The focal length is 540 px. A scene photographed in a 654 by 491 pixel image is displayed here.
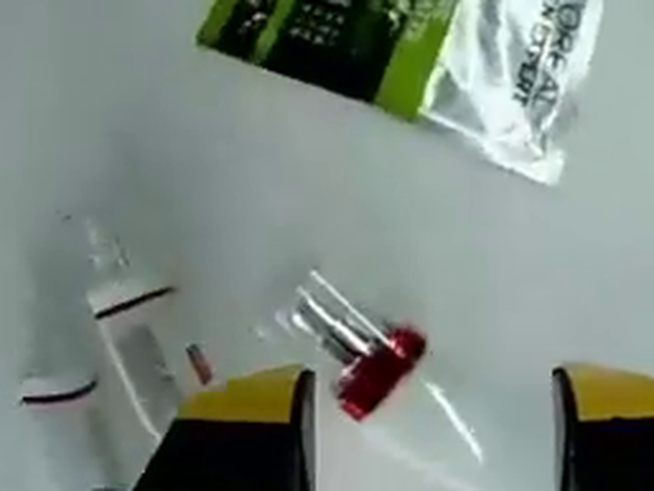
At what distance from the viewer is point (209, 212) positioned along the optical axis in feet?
0.71

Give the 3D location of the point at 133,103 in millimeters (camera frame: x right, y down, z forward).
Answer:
(-85, -57, 217)

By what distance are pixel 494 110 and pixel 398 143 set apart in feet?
0.14

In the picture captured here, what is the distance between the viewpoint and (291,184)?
216mm

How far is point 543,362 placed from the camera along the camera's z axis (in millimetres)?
215

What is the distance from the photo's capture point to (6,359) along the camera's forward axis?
22.2 centimetres

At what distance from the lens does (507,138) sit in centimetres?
21.3

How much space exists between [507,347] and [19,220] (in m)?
0.22

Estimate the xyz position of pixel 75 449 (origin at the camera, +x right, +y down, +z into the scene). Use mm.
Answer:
(-107, 88, 197)

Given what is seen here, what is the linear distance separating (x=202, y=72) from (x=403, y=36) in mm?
87

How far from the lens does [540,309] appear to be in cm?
21.4

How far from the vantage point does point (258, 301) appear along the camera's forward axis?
217 millimetres

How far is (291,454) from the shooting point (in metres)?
0.09

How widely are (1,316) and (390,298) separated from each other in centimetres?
18.1

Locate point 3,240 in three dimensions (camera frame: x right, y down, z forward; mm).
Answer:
(-152, 5, 221)

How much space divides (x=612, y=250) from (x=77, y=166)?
23.7 cm

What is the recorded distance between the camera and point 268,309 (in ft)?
0.71

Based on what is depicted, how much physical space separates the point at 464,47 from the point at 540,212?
0.08m
